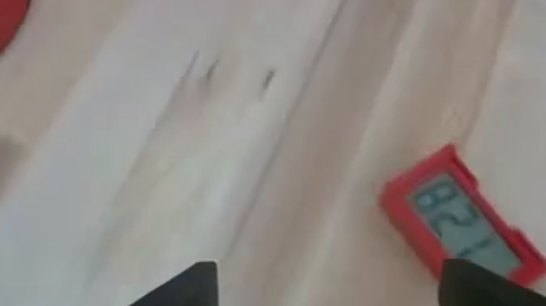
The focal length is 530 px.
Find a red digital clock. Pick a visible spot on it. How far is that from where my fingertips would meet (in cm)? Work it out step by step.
Where the fingertips would meet: at (337, 284), depth: about 11.0 cm
Red digital clock: at (442, 214), depth: about 21.4 cm
Forward = object depth - fingertip depth = 21.4 - 11.0 = 10.4 cm
Right of the fingertips: about 5.2 cm
Down from the fingertips: about -1.0 cm
Total distance = sqrt(forward^2 + right^2 + down^2) = sqrt(10.4^2 + 5.2^2 + (-1.0)^2) = 11.7 cm
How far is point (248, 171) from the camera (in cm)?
23.1
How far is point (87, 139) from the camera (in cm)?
23.8
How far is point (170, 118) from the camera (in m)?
0.241
